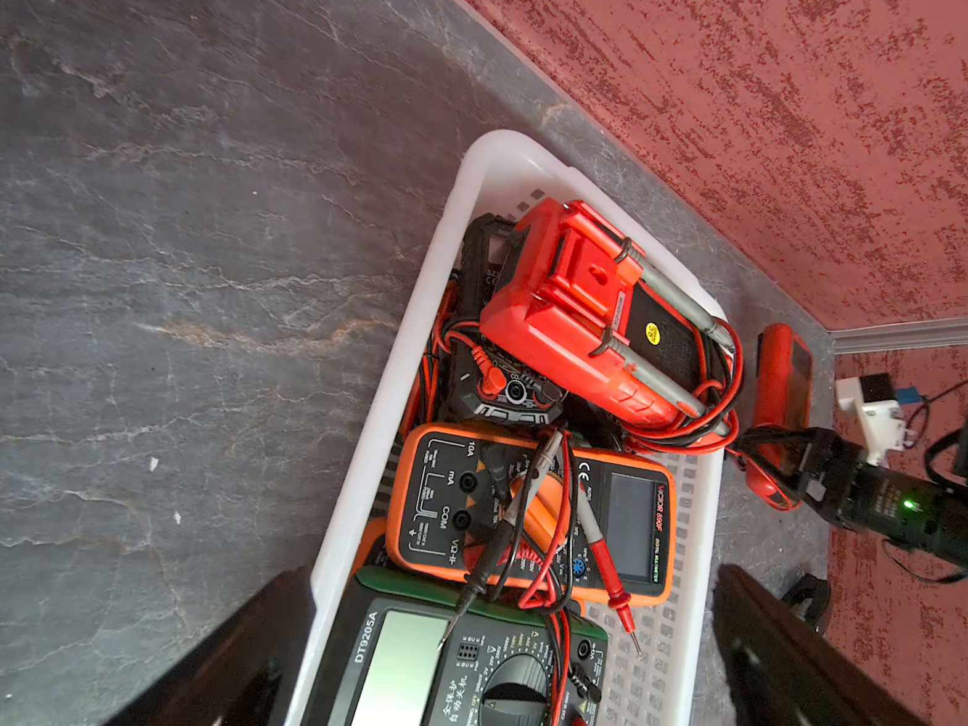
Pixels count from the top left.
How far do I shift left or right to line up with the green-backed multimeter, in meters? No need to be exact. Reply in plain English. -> Looks like 0.06 m left.
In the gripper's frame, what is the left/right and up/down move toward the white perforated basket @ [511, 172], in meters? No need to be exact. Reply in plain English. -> Approximately 0.00 m right and 0.07 m up.
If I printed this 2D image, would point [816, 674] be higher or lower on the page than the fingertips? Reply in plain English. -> Point [816, 674] is lower in the 2D image.
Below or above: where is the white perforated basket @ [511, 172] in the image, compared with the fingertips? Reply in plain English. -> In the image, the white perforated basket @ [511, 172] is above the fingertips.
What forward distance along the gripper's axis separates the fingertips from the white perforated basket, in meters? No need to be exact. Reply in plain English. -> The white perforated basket is 0.19 m ahead.
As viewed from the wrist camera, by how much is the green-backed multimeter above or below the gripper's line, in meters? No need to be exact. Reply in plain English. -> Offset is 0.13 m down.
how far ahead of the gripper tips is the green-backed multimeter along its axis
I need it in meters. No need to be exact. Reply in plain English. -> I'd say 0.05 m.
